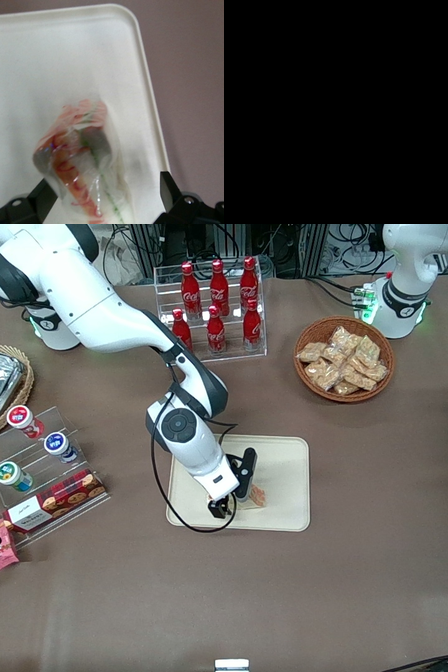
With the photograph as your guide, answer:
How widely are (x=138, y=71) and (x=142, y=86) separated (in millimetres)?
19

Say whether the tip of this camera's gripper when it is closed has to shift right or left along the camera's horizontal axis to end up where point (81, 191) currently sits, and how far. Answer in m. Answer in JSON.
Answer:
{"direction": "left", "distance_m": 0.021}

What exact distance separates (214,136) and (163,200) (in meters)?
0.137

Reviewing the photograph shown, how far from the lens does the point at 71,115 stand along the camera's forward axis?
0.177 m

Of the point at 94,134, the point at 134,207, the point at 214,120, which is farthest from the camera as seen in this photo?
the point at 214,120

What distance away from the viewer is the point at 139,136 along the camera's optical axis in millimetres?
215

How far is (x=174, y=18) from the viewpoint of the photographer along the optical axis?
24.5 cm

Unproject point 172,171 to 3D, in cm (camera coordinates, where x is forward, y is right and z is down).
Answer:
(21.2, 7.3, 7.1)

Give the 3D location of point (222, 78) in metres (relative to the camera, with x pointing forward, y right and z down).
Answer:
(0.233, 0.149, -0.045)

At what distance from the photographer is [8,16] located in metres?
0.219

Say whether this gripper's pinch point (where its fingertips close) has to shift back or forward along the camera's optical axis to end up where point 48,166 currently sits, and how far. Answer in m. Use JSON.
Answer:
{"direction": "back", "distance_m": 0.030}

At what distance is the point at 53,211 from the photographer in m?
0.198

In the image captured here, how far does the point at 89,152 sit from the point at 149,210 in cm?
12.7

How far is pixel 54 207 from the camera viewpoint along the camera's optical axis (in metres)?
0.199

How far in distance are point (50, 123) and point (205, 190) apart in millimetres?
201

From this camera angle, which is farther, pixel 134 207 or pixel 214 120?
pixel 214 120

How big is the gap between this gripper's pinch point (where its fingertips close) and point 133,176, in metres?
0.063

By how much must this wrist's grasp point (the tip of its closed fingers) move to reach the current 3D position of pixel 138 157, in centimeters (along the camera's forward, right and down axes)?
(5.6, 3.2, 0.0)

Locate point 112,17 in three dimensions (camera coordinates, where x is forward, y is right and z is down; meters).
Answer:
(0.232, 0.000, -0.122)

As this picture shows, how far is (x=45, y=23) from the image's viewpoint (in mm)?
226

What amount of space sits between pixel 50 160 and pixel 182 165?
0.520 ft

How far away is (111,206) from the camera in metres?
0.145

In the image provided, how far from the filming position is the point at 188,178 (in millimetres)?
211

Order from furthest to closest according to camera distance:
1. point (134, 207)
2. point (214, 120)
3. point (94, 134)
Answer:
point (214, 120) → point (134, 207) → point (94, 134)

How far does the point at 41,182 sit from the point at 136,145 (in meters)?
0.118

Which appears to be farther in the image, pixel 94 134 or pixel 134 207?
pixel 134 207
